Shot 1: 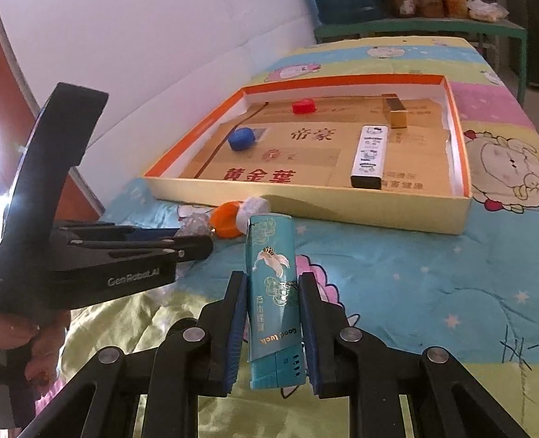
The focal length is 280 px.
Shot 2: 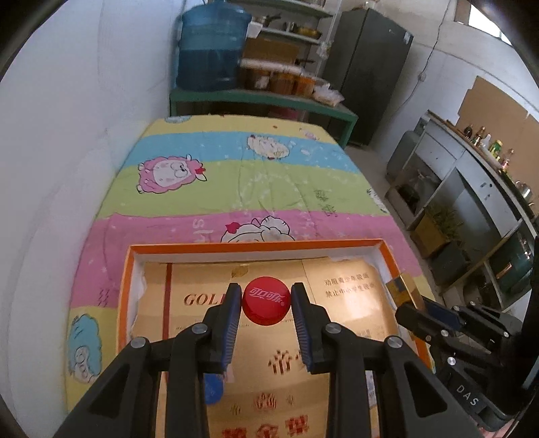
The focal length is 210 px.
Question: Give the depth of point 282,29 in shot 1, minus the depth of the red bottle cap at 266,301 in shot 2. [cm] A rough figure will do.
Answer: 58 cm.

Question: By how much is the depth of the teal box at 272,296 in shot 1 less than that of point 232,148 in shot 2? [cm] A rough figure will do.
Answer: 26 cm.

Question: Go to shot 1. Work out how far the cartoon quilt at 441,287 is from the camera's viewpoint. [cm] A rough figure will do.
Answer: 14 cm.

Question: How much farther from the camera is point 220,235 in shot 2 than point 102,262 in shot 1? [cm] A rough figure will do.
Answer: 13 cm.

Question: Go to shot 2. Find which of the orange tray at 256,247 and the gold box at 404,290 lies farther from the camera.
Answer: The orange tray.

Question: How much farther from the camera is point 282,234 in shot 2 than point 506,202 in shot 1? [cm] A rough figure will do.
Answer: 10 cm.

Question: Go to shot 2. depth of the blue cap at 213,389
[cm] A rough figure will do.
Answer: 12 cm.

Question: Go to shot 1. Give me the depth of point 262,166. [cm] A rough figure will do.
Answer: 28 cm.

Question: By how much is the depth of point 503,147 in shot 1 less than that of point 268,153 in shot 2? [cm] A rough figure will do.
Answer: 19 cm.

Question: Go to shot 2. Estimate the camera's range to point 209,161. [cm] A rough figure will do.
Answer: 34 cm.

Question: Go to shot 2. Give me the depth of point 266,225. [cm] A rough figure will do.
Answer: 27 cm.

